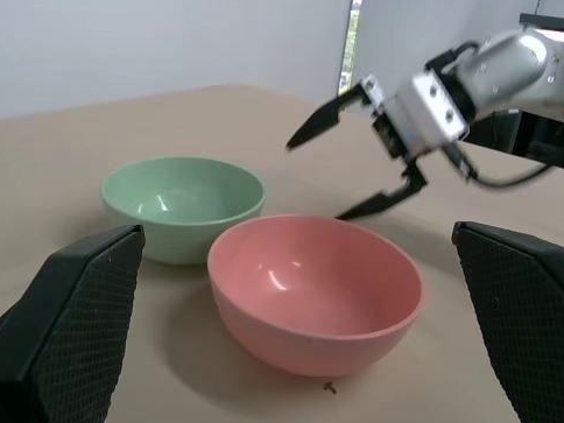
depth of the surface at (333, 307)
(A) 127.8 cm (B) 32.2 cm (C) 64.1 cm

(B)

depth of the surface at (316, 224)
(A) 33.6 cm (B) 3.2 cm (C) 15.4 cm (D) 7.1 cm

(A)

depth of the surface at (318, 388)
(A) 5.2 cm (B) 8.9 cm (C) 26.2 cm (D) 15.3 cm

(C)

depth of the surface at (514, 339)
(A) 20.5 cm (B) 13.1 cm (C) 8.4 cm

(C)

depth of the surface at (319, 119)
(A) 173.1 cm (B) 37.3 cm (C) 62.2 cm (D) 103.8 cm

(B)

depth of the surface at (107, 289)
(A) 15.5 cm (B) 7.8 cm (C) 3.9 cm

(B)

